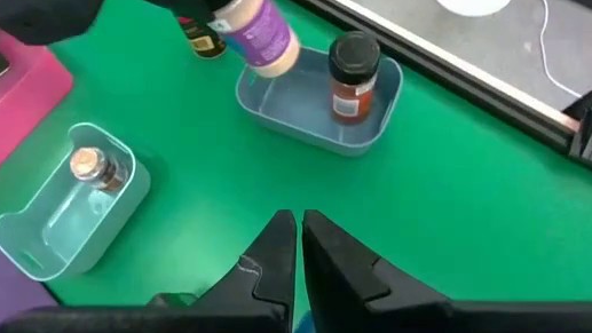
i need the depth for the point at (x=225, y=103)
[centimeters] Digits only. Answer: 44.9
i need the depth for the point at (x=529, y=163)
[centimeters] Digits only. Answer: 39.2
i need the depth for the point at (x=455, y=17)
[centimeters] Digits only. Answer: 143.2
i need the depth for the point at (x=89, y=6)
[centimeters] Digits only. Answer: 15.5
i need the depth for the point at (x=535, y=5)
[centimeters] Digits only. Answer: 141.5
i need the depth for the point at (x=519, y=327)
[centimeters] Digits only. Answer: 3.6
